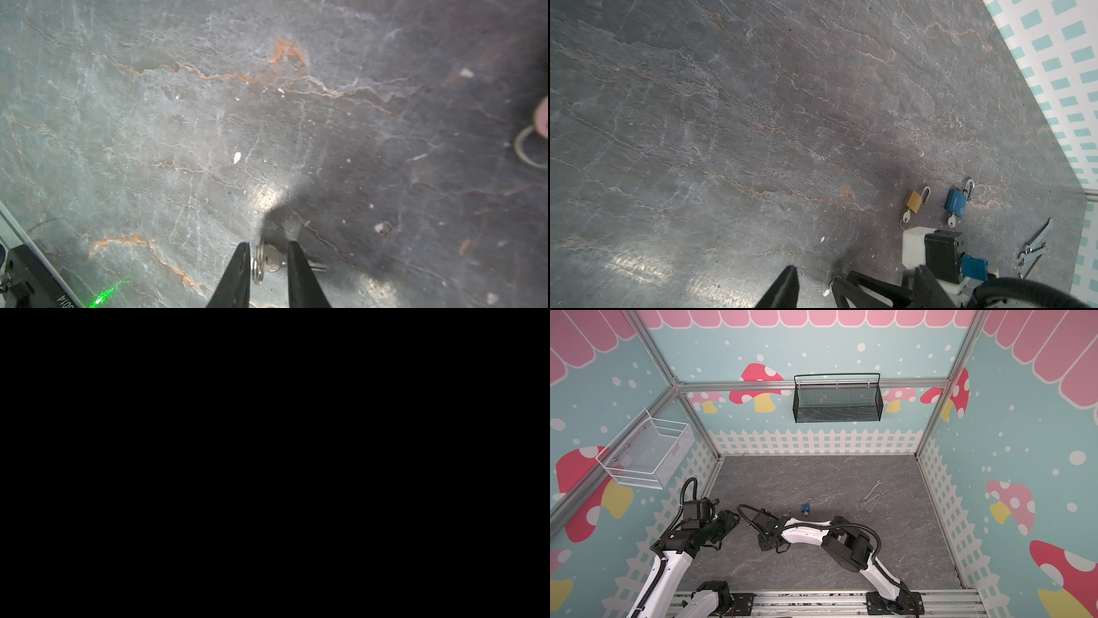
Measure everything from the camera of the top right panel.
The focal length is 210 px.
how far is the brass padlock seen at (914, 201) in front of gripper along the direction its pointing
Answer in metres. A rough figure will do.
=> 0.19 m from the fingertips.
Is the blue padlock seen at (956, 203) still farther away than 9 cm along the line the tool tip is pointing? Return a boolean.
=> true
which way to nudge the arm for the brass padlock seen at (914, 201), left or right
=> Right, as far as I can tell.
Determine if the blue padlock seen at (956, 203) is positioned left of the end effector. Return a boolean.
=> false
